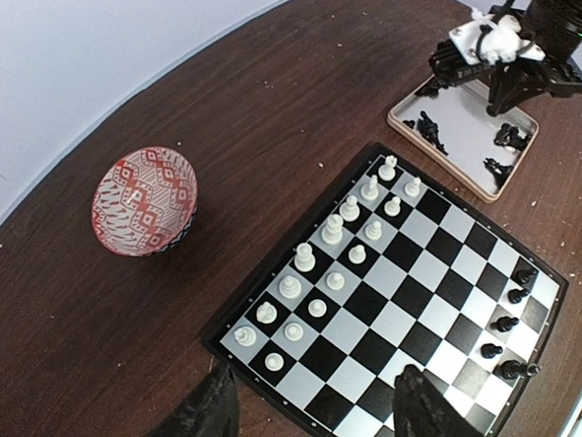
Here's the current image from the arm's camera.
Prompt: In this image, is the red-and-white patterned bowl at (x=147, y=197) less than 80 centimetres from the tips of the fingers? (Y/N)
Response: Y.

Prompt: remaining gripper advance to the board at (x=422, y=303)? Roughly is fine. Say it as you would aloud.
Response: Seventeen centimetres.

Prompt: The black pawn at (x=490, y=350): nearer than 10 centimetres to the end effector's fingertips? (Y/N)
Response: N.

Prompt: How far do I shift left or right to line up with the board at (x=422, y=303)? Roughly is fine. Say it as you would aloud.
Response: Ten centimetres to the right.

